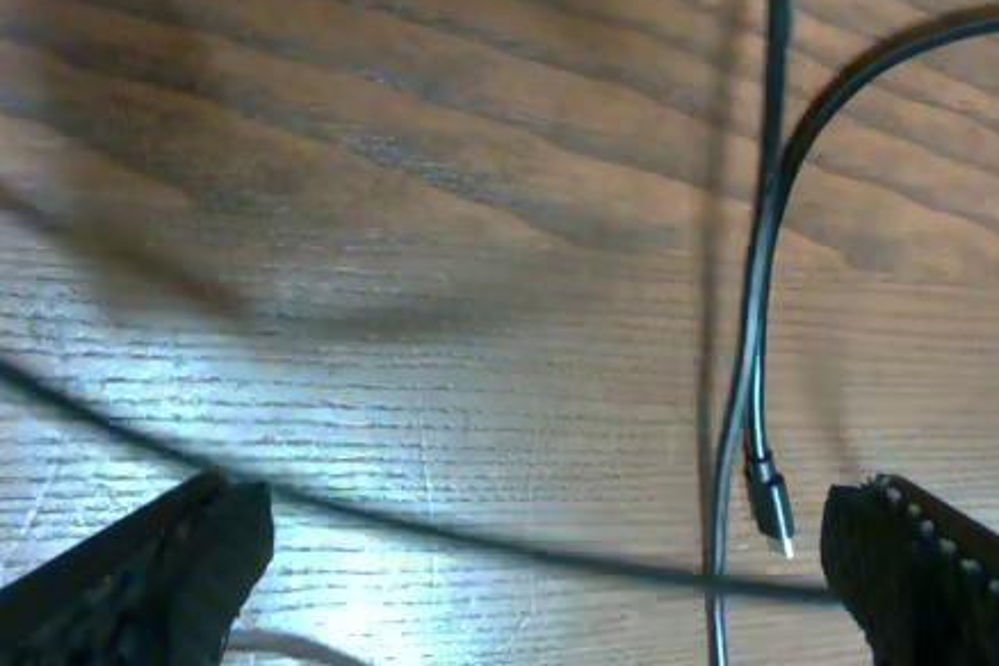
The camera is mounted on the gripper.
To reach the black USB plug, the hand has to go right.
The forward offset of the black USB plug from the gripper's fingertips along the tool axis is 3.4in.
